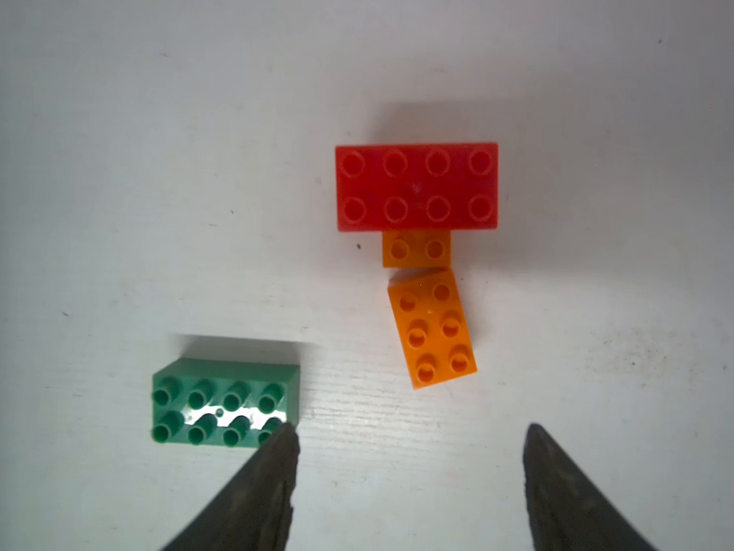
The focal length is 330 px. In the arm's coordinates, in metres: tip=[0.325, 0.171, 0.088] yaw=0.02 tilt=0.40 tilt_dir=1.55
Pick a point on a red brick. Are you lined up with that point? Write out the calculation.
Red brick: at (418, 187)
Spot straight below the gripper: (403, 361)
Error right in the image ~ 0.005 m
Error up in the image ~ 0.073 m
Image right, in the arm's axes = (cos(yaw), sin(yaw)) = (cos(0.02), sin(0.02)) = (1.000, 0.020)
Image up, in the arm's axes = (-sin(yaw), cos(yaw)) = (-0.020, 1.000)
Move = error right * image right + error up * image up = 0.005 * (1.000, 0.020) + 0.073 * (-0.020, 1.000) = (0.004, 0.073) m
New position = tip + move = (0.325, 0.171) + (0.004, 0.073) = (0.329, 0.244) m
Length of the move = sqrt(0.004**2 + 0.073**2) = 0.073 m
Lined up (within 0.02 m)? 0.073 >= 0.02, so no
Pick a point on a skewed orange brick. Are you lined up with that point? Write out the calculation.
Skewed orange brick: at (432, 328)
Spot straight below the gripper: (403, 361)
Error right in the image ~ 0.013 m
Error up in the image ~ 0.015 m
Image right, in the arm's axes = (cos(yaw), sin(yaw)) = (cos(0.02), sin(0.02)) = (1.000, 0.020)
Image up, in the arm's axes = (-sin(yaw), cos(yaw)) = (-0.020, 1.000)
Move = error right * image right + error up * image up = 0.013 * (1.000, 0.020) + 0.015 * (-0.020, 1.000) = (0.013, 0.015) m
New position = tip + move = (0.325, 0.171) + (0.013, 0.015) = (0.338, 0.186) m
Length of the move = sqrt(0.013**2 + 0.015**2) = 0.01985 m
Lined up (within 0.02 m)? 0.01985 < 0.02, so yes
